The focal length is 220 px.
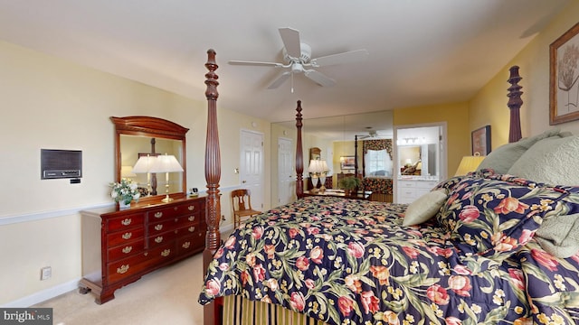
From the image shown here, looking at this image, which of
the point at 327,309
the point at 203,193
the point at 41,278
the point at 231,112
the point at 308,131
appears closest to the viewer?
the point at 327,309

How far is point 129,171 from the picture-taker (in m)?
2.78

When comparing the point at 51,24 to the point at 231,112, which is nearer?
the point at 51,24

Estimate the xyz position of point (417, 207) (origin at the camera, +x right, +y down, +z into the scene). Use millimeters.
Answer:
(858, 300, 1468)

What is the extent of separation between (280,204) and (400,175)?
9.59ft

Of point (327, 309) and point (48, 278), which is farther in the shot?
point (48, 278)

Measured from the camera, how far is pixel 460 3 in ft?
4.83

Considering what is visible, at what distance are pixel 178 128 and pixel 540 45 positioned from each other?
409 cm

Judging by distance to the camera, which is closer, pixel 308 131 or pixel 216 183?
pixel 216 183

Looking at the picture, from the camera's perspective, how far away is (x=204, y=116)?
381 centimetres

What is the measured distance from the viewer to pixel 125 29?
1733 millimetres

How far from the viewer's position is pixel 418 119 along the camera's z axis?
4.14 meters

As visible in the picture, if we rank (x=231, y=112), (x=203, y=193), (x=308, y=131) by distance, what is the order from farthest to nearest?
(x=308, y=131), (x=231, y=112), (x=203, y=193)

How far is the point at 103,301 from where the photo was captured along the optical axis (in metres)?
2.07

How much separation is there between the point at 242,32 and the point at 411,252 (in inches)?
76.5

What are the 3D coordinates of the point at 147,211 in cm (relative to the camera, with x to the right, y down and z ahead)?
(-160, 56, 248)

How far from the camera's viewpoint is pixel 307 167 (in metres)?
5.25

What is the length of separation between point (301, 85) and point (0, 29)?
9.08 feet

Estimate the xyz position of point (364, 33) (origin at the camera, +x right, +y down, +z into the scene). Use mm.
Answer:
(622, -1074, 1825)

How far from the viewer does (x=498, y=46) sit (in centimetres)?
204

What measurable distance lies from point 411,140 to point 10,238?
5.58 metres

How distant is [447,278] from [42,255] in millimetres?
3331

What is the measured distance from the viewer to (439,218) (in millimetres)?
1383
